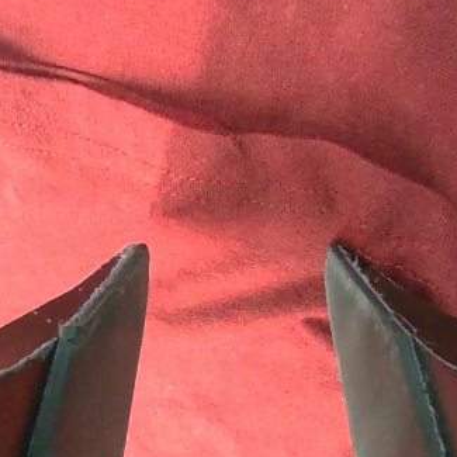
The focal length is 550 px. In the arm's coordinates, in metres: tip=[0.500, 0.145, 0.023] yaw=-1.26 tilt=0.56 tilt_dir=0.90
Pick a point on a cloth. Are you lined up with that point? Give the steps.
Cloth: at (266, 52)
Spot straight below the gripper: (246, 241)
Offset right in the image ≈ 0.006 m
Offset up in the image ≈ 0.054 m
Image right, in the arm's axes = (cos(yaw), sin(yaw)) = (cos(-1.26), sin(-1.26)) = (0.306, -0.952)
Image up, in the arm's axes = (-sin(yaw), cos(yaw)) = (0.952, 0.306)
Move = offset right * image right + offset up * image up = 0.006 * (0.306, -0.952) + 0.054 * (0.952, 0.306) = (0.053, 0.011) m
Target = tip + move = (0.500, 0.145) + (0.053, 0.011) = (0.553, 0.156) m
Distance to move = sqrt(0.053^2 + 0.011^2) = 0.054 m
Lined up (within 0.02 m)? 0.054 >= 0.02, so no
